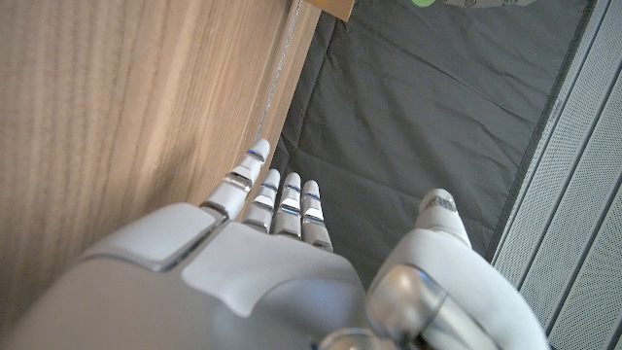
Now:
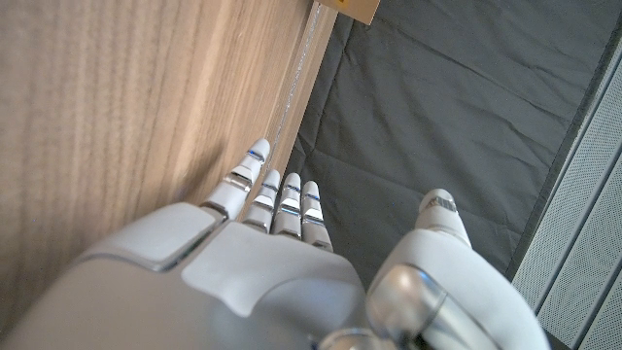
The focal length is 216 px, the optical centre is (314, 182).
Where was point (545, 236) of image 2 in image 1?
[517, 231]
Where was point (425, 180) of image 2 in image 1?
[406, 180]
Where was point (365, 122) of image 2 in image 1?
[348, 123]
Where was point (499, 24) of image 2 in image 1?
[471, 32]
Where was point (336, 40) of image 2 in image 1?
[318, 42]
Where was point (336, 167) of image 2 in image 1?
[320, 167]
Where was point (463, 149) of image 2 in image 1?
[440, 149]
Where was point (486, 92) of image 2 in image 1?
[460, 96]
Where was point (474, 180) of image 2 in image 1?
[451, 179]
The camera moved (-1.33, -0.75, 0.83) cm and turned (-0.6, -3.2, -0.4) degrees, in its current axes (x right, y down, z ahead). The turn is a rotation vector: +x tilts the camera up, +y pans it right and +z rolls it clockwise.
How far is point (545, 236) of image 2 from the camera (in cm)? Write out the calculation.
In image 1: (517, 231)
Lens distortion: small
With the camera's turn undone = (517, 231) rotated by (0.6, 3.2, 0.4) degrees = (540, 233)
Shift in x = 540 − 545 = -5 px, too small to triangulate
Estimated depth ≈ 122.3 cm
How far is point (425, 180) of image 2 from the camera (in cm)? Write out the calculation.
In image 1: (406, 180)
Lens distortion: small
With the camera's turn undone = (406, 180) rotated by (0.6, 3.2, 0.4) degrees = (421, 178)
Shift in x = 421 − 425 = -4 px, too small to triangulate
Estimated depth ≈ 68.7 cm
